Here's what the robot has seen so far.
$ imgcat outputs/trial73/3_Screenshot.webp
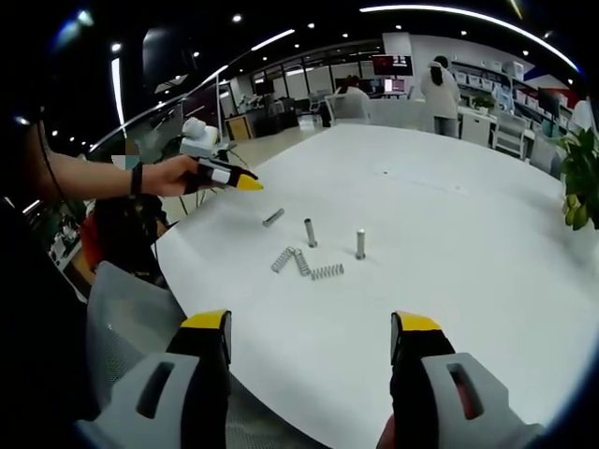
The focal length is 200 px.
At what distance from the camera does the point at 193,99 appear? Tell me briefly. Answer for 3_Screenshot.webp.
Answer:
It's 52.9 cm away.
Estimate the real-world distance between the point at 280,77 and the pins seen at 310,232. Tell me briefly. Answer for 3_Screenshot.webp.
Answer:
They're about 619.4 cm apart.
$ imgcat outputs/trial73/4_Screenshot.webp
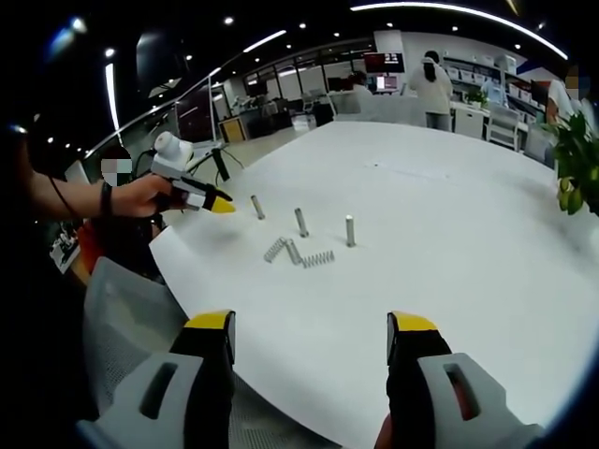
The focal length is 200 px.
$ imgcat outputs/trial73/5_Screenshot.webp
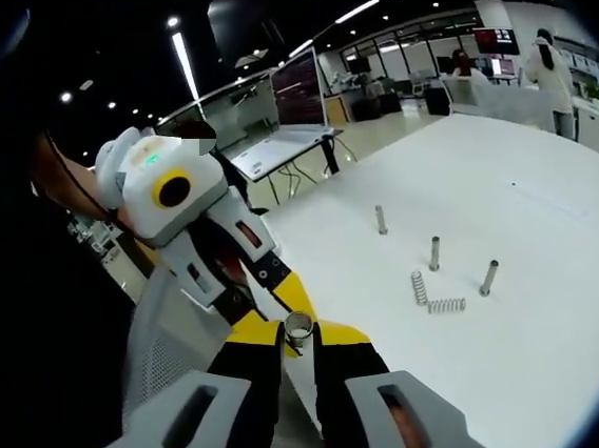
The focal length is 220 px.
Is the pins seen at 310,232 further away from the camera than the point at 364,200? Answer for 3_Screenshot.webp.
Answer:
no
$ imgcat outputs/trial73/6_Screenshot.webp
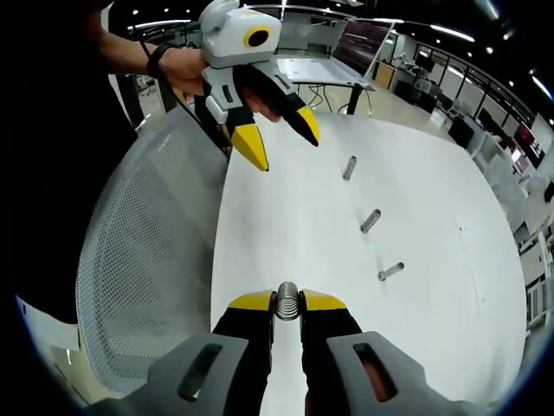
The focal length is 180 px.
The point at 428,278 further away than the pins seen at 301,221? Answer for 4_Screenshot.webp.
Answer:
no
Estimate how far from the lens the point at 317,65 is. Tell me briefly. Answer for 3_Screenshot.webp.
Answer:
I'd estimate 423.4 cm.
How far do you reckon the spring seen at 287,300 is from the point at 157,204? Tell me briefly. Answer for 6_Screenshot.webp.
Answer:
I'd say 25.5 cm.
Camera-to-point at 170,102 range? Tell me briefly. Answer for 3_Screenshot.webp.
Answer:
The point at 170,102 sits about 391.7 cm away.
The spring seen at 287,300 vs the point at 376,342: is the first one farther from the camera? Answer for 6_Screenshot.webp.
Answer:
yes
